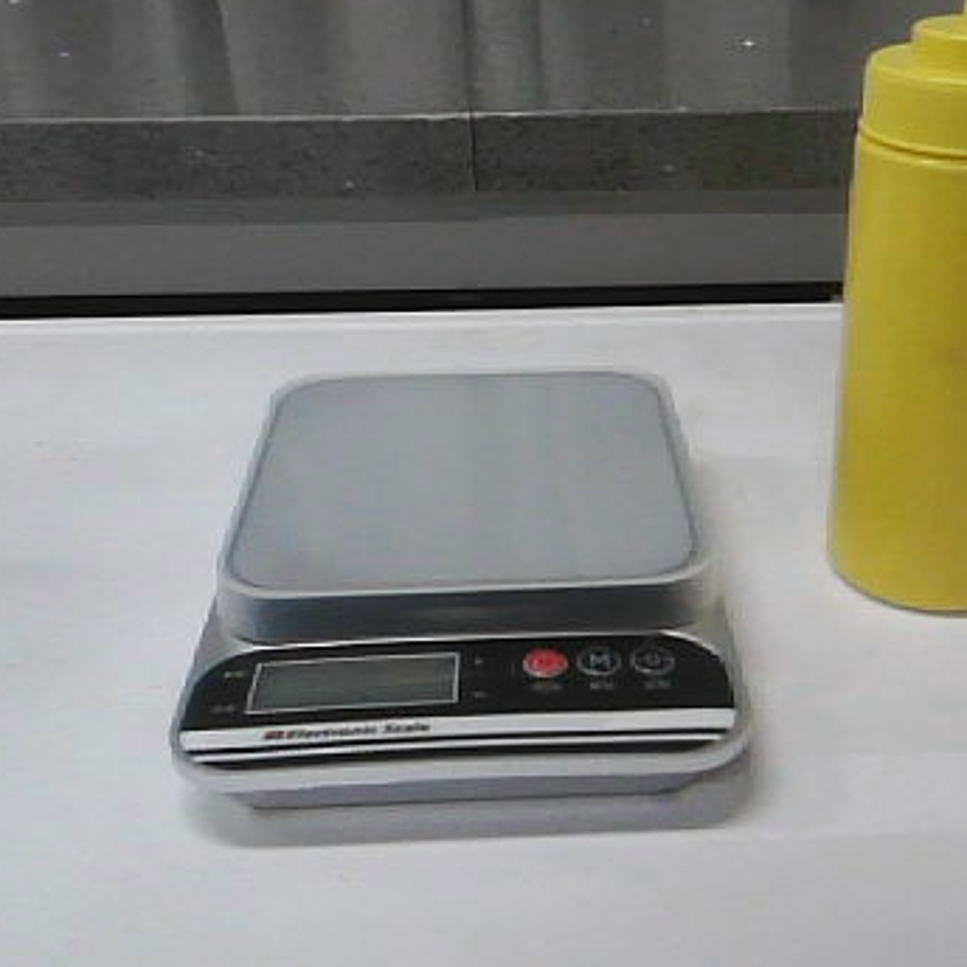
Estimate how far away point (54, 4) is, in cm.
124.2
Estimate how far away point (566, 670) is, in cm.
36.3
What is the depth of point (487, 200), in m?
0.662
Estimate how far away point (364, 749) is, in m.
0.335
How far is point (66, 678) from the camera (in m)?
0.400
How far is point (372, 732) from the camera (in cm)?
34.4
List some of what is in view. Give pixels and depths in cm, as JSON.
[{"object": "silver electronic kitchen scale", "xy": [465, 628], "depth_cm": 37.8}]
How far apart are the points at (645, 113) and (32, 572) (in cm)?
33.4
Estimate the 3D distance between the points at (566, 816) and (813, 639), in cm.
10.4
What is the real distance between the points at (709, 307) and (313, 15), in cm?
74.2
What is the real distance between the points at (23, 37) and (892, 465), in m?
1.081
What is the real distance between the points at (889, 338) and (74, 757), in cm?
25.3
